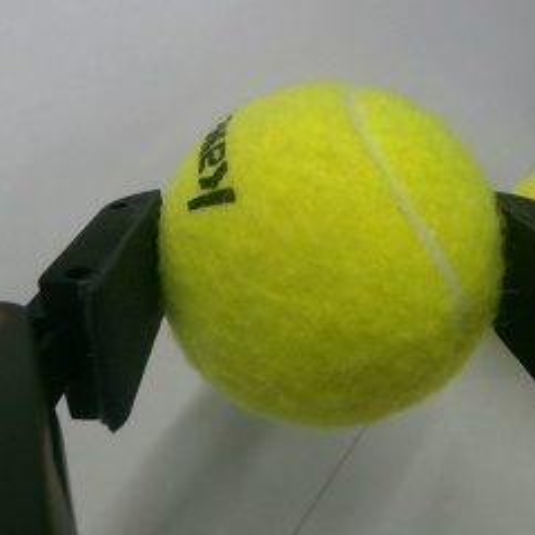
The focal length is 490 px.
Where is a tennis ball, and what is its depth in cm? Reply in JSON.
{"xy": [333, 239], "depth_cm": 7.8}
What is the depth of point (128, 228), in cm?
9.0
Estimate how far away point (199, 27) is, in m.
0.236
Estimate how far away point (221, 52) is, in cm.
23.0
